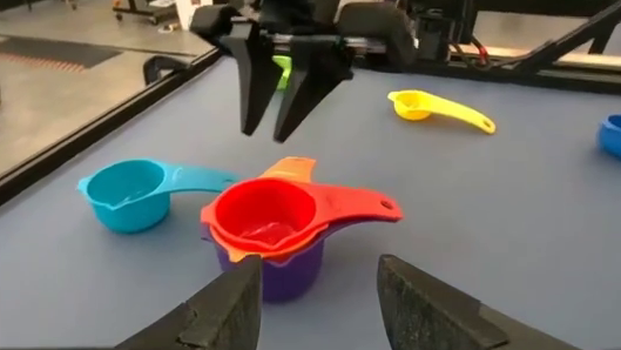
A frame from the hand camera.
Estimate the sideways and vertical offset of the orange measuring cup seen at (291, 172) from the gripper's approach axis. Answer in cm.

The sideways and vertical offset from the gripper's axis to the orange measuring cup seen at (291, 172) is 0.7 cm left and 2.5 cm down.

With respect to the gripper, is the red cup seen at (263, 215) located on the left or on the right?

My answer: left.

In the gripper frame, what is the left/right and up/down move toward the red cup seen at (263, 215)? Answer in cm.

The alignment correction needed for the red cup seen at (263, 215) in the end effector's frame is 2.9 cm left and 5.4 cm down.

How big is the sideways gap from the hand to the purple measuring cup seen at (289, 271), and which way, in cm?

Roughly 0.9 cm left for the purple measuring cup seen at (289, 271).

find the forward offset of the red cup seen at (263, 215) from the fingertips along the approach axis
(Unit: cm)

Roughly 18.0 cm.

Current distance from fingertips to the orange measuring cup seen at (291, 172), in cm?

It's 20.5 cm.

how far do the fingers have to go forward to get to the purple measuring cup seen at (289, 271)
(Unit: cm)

12.8 cm ahead.

